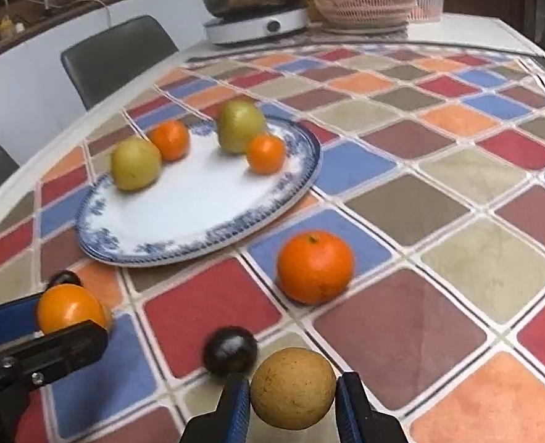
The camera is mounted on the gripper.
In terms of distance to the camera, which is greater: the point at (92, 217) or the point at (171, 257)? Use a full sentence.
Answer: When the point at (92, 217) and the point at (171, 257) are compared by camera distance, the farther is the point at (92, 217).
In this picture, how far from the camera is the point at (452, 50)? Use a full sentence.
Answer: In camera coordinates, the point at (452, 50) has a depth of 567 millimetres.
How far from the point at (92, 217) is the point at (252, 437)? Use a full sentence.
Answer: The point at (252, 437) and the point at (92, 217) sit about 238 millimetres from each other.
